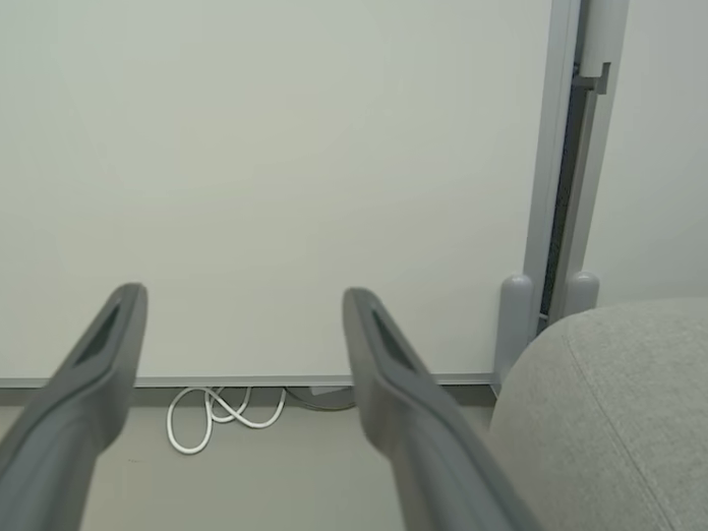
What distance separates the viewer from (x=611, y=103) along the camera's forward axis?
2.085 ft

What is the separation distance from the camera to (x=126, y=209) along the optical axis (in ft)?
2.148

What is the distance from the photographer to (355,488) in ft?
2.280

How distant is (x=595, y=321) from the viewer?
444mm

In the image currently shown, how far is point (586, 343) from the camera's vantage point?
0.421m

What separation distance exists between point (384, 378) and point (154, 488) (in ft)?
2.379

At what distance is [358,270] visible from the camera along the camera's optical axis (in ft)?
2.338

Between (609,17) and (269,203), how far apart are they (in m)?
0.432

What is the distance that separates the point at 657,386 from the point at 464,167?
0.370 meters

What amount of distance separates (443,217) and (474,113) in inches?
5.19

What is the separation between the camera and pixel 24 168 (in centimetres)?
62.0

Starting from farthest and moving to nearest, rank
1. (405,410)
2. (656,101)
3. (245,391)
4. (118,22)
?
1. (245,391)
2. (656,101)
3. (118,22)
4. (405,410)

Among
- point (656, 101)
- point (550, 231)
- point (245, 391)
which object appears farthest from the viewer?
point (245, 391)

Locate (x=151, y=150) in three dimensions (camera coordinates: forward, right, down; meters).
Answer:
(0.622, -0.266, -0.153)

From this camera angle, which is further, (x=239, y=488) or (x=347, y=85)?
(x=239, y=488)

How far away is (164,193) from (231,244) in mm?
116

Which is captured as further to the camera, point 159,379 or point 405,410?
point 159,379

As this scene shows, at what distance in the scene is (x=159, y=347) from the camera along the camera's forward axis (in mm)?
753

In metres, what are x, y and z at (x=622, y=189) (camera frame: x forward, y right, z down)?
(0.684, 0.322, -0.092)

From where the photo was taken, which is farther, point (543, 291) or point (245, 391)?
point (245, 391)

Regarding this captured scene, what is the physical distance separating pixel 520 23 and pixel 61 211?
0.625 meters

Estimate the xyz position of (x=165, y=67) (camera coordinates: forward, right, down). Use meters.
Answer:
(0.581, -0.229, -0.244)

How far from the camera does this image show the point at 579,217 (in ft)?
2.290
